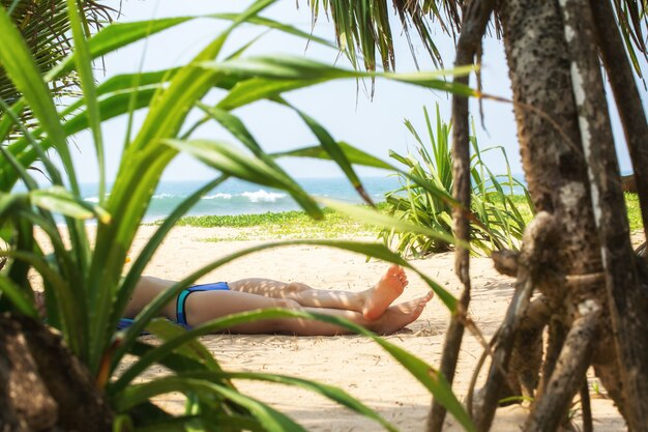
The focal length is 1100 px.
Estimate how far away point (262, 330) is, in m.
4.015
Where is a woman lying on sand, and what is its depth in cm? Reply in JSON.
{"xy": [287, 296], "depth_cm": 405.5}
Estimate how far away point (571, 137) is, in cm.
240.9
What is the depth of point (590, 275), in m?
2.398
